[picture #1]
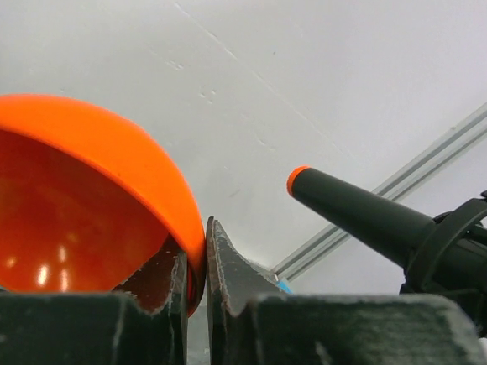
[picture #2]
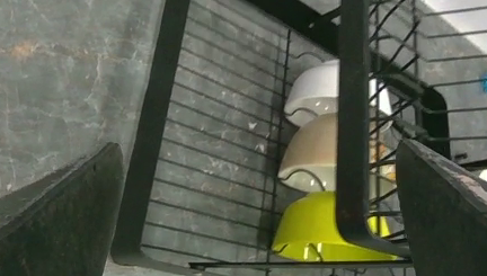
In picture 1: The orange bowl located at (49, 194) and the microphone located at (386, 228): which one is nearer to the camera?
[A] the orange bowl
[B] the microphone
A

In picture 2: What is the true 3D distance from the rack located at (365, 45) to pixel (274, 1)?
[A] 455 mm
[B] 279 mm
B

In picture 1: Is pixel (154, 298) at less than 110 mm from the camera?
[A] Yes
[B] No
A

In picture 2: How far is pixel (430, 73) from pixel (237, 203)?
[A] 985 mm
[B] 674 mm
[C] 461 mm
C

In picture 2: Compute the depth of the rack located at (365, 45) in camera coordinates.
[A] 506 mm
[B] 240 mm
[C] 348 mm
B

